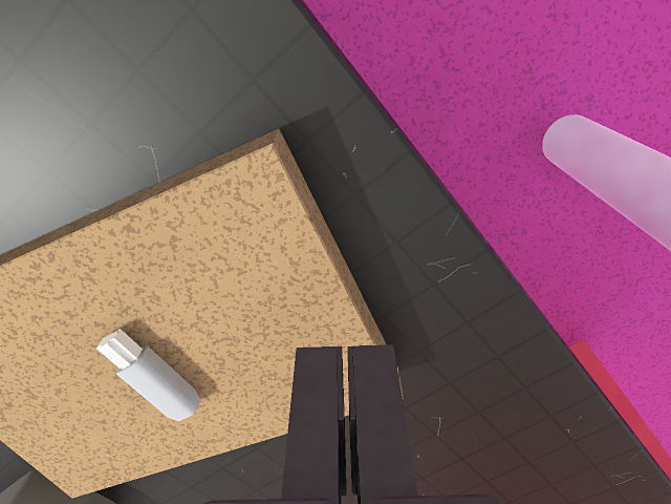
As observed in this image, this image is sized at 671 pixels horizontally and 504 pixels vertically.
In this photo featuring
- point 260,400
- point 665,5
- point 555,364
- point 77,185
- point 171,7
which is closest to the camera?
point 171,7

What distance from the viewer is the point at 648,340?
1.03m

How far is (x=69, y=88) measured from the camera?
180mm

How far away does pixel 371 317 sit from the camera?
23.4 centimetres

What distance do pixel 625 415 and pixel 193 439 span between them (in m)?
0.91

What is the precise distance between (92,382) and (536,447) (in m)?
0.27

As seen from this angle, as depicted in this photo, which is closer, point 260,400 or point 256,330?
point 256,330

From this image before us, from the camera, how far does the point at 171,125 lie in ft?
0.62

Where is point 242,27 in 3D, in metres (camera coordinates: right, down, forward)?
(-0.036, -0.086, 0.169)

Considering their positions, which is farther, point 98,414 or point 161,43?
point 98,414

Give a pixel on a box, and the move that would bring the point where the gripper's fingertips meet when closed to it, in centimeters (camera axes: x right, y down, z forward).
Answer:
(184, 294), offset (-7.2, -1.0, 10.4)

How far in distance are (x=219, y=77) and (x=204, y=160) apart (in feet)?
0.12

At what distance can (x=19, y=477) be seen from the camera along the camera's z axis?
1.007ft

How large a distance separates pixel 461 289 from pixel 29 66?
0.22 m

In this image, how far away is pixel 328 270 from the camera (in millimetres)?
196

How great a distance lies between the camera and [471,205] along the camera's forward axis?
0.86 meters

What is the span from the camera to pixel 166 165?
0.644 feet

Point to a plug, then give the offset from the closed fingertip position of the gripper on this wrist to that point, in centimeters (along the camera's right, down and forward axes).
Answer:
(150, 376), offset (-9.0, 2.9, 11.1)

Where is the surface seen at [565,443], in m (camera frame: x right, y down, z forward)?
(0.151, 0.126, 0.291)
